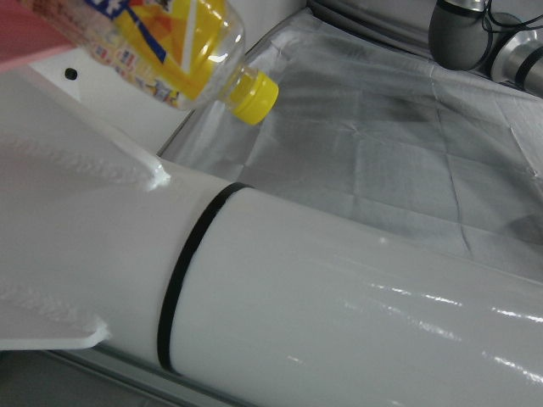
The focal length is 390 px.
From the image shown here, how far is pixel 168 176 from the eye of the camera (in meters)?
0.230

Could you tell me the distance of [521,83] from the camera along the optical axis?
787 millimetres

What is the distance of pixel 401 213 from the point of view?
24.58 inches

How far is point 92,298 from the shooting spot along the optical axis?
0.677 ft

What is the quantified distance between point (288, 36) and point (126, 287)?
3.050 ft

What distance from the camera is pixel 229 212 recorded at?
0.216m

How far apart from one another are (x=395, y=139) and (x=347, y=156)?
14.4 cm

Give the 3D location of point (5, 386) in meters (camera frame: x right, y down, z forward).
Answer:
(-0.242, 0.166, 0.352)

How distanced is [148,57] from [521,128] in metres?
1.003

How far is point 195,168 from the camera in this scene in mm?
593

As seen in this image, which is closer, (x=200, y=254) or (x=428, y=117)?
(x=200, y=254)

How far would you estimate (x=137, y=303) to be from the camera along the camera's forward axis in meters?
0.201

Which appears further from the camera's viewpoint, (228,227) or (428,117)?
(428,117)

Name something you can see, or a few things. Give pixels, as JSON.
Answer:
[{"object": "bottle", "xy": [161, 52]}]

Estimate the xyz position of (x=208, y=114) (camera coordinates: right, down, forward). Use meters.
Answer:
(-0.109, -0.150, 0.664)

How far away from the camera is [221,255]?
0.201 metres

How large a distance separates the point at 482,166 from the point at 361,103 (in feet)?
0.943

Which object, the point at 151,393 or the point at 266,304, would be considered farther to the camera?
the point at 151,393
